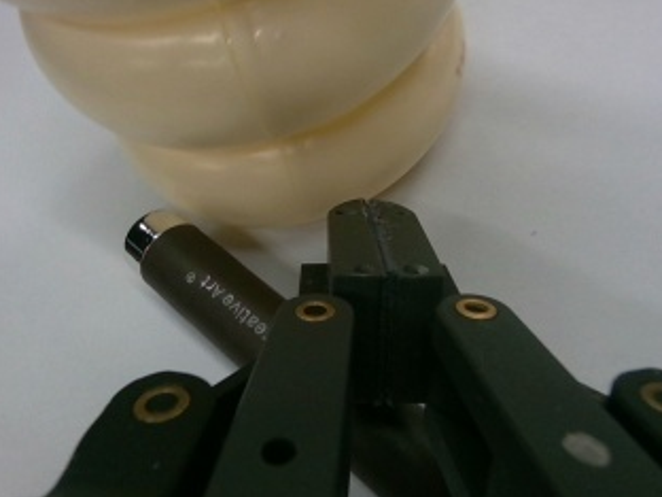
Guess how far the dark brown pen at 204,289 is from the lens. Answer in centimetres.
It's about 10.6 centimetres away.

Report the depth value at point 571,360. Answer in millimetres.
I'd estimate 99 millimetres.

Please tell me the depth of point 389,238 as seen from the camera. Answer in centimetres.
8.8 centimetres from the camera.

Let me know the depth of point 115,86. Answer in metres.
0.088 metres or so.

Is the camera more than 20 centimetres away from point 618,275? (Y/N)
N

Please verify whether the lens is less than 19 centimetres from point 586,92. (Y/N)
Y

